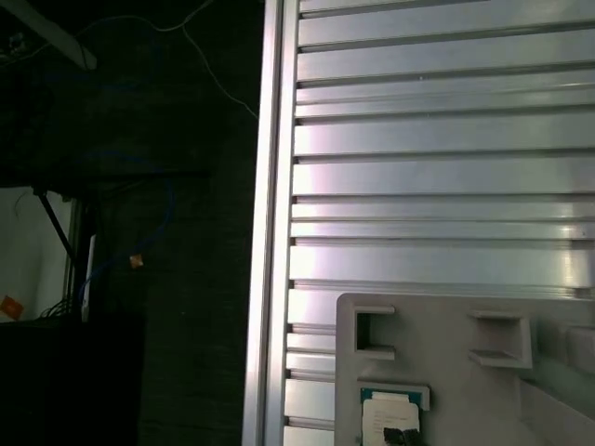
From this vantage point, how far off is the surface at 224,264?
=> About 127 centimeters.
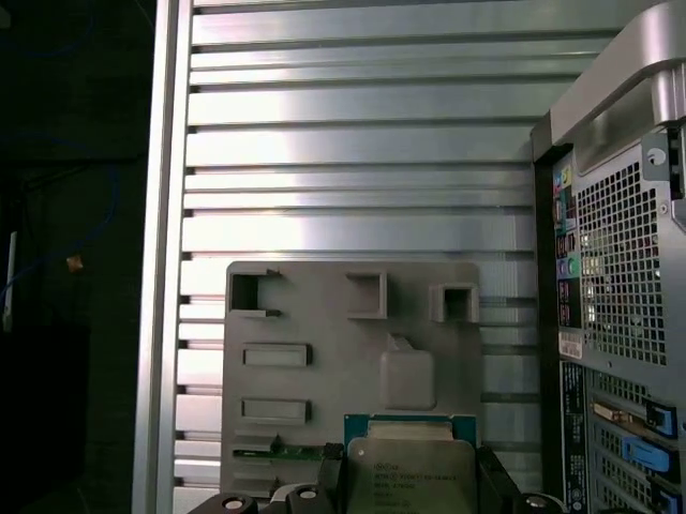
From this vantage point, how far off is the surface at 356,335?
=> About 36 centimeters.
